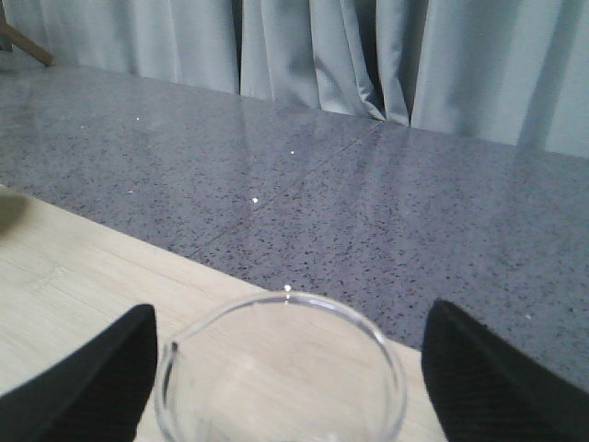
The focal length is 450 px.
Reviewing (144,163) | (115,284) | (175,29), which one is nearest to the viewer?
(115,284)

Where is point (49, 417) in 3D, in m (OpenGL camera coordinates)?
(-0.037, -0.030, -0.067)

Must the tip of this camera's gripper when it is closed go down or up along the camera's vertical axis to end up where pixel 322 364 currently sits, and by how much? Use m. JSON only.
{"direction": "down", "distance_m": 0.025}

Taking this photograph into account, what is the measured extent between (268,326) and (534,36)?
1.253ft

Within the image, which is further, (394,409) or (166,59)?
(166,59)

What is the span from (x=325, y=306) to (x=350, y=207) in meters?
0.129

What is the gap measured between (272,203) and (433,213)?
112mm

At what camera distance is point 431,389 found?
11.2cm

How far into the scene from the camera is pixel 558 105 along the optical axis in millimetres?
430

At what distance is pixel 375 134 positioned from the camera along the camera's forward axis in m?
0.456

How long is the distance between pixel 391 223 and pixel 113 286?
17.6 cm

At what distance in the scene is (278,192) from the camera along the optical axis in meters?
0.337

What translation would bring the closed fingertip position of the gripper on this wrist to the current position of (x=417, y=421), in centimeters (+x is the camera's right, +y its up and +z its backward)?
(3.8, -3.6, -3.0)

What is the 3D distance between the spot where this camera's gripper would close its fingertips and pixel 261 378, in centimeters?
5.5

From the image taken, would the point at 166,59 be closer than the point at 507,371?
No

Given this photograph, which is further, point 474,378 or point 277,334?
point 277,334

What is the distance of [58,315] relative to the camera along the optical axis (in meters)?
0.191

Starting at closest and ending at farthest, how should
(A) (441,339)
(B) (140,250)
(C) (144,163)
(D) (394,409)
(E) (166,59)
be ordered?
(A) (441,339), (D) (394,409), (B) (140,250), (C) (144,163), (E) (166,59)

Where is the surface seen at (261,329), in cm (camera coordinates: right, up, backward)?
(-1.5, -4.8, -18.4)

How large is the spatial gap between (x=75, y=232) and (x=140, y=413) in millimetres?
171

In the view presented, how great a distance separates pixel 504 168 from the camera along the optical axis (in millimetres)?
386

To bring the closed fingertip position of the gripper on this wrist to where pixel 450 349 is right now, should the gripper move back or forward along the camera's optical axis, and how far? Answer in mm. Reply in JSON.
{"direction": "back", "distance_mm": 17}

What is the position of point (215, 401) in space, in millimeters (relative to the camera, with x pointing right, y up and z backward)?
(-28, -64, -154)

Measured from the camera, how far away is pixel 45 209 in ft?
0.880

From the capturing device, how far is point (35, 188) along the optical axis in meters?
0.333

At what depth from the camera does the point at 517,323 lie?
217mm

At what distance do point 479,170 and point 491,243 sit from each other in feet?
0.392
